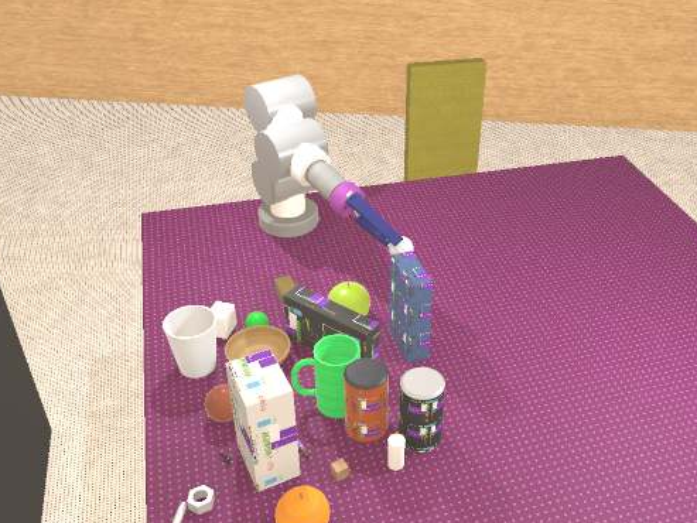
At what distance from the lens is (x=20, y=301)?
2.45 metres

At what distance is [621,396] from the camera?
1217 mm

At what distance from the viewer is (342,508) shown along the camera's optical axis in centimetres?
107.1

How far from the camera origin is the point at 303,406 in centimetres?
123.0

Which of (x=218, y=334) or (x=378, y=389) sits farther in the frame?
(x=218, y=334)

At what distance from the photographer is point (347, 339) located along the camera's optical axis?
3.920 ft

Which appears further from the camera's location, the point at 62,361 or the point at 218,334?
the point at 62,361

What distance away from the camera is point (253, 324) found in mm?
1350

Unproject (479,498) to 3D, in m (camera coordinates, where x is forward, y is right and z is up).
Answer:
(1.071, 0.189, -0.341)

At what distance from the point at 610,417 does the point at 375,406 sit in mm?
391

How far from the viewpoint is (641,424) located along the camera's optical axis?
1.17m

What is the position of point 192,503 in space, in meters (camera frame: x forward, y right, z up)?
(1.070, -0.210, -0.331)

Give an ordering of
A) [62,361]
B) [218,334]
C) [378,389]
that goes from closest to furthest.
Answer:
[378,389] < [218,334] < [62,361]

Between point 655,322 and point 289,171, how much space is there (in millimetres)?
748

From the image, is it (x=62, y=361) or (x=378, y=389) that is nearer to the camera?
(x=378, y=389)

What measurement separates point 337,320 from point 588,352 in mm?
455

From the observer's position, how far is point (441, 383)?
1089 mm

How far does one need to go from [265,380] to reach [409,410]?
21.6 cm

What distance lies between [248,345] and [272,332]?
4.6 cm

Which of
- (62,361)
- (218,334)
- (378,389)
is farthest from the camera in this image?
(62,361)

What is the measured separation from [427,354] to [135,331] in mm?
1272

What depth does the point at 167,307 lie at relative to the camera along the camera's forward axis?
144.3 centimetres

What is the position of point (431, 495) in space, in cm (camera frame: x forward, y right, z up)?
(108.0, 12.0, -33.7)
